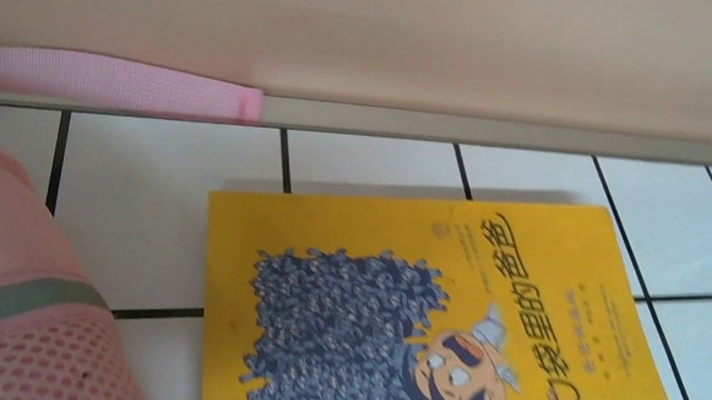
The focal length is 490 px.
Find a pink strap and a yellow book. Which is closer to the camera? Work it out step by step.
Pink strap: at (86, 79), depth ≈ 22.4 cm
Yellow book: at (393, 342), depth ≈ 20.1 cm
Depths: 20.1 < 22.4
Answer: yellow book
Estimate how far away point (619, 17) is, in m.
0.258
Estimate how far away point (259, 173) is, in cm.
23.4
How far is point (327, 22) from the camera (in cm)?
23.6
